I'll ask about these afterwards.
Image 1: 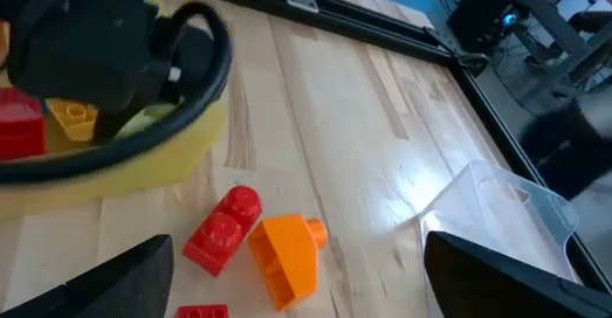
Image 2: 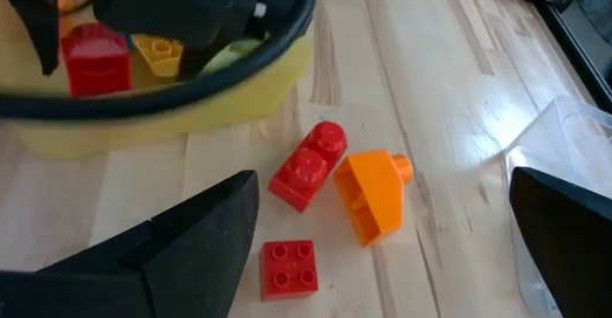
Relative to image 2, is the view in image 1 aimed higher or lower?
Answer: higher
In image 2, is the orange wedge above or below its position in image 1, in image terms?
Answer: above
